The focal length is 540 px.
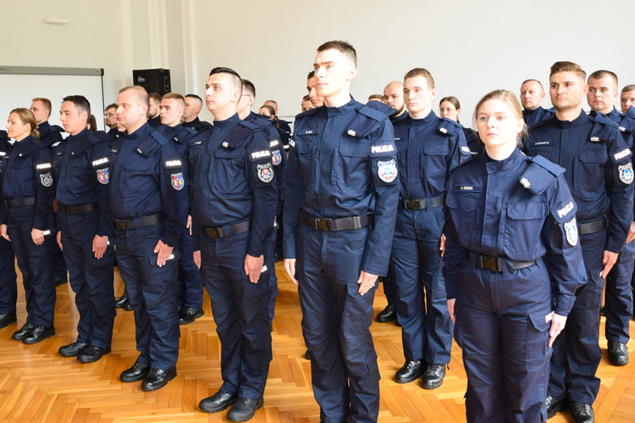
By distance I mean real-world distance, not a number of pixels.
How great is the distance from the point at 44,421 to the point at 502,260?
7.65 ft

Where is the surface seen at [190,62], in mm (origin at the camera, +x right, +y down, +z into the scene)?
(-2138, -2496, 9117)

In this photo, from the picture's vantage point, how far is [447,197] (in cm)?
205

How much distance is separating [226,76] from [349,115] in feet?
2.35

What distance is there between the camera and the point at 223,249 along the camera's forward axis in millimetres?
2609

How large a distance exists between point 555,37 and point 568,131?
391cm

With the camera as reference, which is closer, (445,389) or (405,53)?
(445,389)

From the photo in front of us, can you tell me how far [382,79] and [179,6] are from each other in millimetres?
4012

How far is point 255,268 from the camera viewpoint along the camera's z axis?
8.48ft

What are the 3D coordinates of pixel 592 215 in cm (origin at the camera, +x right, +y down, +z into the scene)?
(131, 2, 259)

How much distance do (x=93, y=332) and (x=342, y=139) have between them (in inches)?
90.4

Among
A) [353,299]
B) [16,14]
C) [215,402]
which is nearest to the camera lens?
[353,299]

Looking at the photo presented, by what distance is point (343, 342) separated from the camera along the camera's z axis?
229cm

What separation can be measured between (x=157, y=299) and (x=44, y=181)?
1.36 metres

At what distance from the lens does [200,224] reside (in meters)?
2.69

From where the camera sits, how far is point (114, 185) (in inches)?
118

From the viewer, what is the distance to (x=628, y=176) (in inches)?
100

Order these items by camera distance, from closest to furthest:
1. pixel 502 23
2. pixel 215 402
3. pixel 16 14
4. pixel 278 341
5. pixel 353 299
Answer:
pixel 353 299 → pixel 215 402 → pixel 278 341 → pixel 502 23 → pixel 16 14

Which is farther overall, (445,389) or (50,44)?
(50,44)

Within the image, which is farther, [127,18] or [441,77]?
[127,18]

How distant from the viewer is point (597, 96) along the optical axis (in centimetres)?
388

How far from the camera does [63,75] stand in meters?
9.12

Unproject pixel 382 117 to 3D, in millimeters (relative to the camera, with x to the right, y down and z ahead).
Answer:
(271, -390, 2246)
